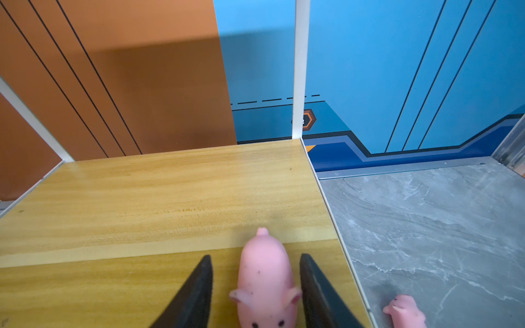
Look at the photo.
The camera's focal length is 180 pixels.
[INFO] the pink pig @ x=267, y=296 left/right from fingers: Right by 6 mm
[INFO] the pink pig @ x=267, y=296 camera distance: 83 mm
